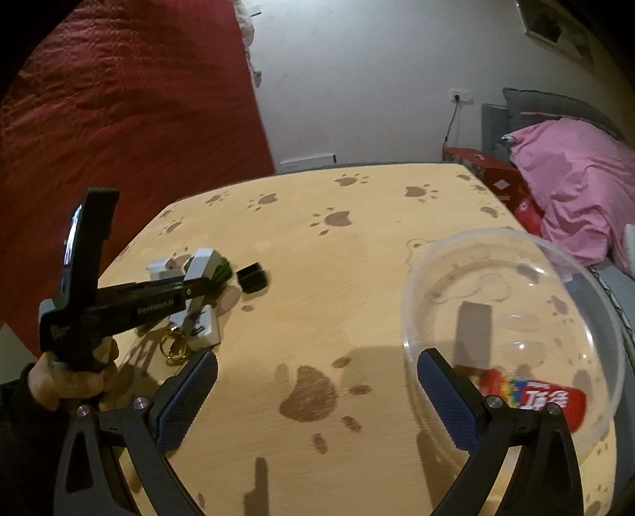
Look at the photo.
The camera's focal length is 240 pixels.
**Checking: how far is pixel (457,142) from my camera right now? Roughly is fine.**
Roughly 1311 mm.

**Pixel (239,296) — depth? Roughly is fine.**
Roughly 251 mm.

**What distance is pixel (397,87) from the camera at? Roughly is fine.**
Roughly 1163 mm.

